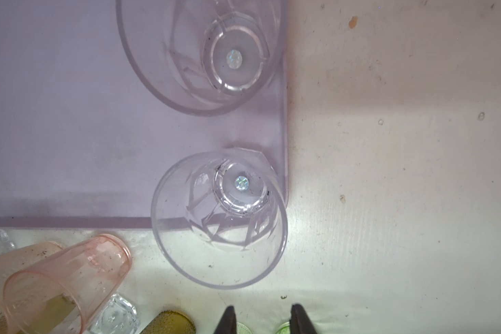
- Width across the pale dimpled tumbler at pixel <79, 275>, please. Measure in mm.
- About 66 mm.
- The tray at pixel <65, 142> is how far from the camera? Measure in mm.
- About 232 mm.
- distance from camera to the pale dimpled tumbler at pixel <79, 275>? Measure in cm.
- About 19.9 cm.
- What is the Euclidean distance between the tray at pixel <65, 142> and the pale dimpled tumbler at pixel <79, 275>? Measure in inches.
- About 5.0 in.
